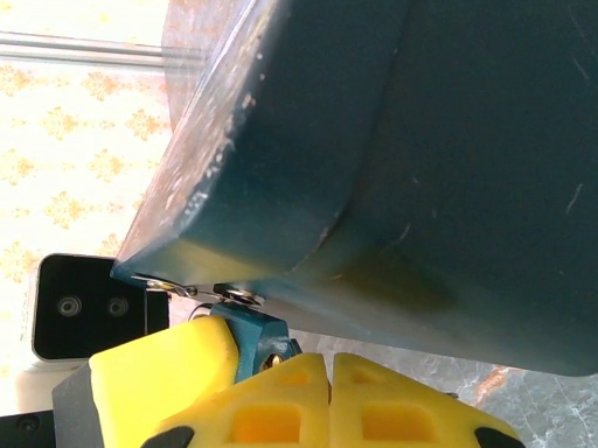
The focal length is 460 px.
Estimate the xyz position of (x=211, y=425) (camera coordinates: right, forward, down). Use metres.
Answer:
(-0.012, 0.067, 0.029)

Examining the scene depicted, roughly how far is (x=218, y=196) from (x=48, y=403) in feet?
0.54

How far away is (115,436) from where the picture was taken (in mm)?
110

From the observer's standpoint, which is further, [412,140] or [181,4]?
[181,4]

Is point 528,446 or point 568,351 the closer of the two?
point 568,351

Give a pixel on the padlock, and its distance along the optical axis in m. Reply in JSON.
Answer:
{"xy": [256, 333], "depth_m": 0.113}

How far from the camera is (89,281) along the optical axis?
190 mm

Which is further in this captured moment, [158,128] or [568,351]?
[158,128]

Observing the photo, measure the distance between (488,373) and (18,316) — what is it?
26.11 inches

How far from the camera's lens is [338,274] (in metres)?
0.07

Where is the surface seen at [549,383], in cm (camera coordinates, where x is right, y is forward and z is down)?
(8.4, 14.9, 5.4)

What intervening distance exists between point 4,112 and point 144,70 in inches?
8.65

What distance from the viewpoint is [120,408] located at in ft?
0.37

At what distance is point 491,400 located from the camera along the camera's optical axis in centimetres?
17.4

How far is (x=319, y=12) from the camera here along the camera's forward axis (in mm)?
54

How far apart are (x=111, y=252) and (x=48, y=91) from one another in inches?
10.90

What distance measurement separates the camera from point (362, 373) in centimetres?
8.2

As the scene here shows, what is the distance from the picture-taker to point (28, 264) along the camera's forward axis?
672 mm
